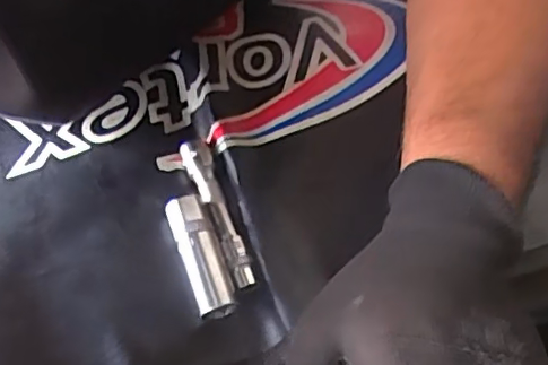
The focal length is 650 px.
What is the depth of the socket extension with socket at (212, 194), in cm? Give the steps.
Edge pixels: (190, 142), (247, 288)
Actual span ≈ 8.8 cm
Apparent span = sqrt((247 - 190)^2 + (288 - 142)^2) = 157 px
Depth = focal length * actual span / apparent span = 650 * 8.8 / 157 = 36.4 cm
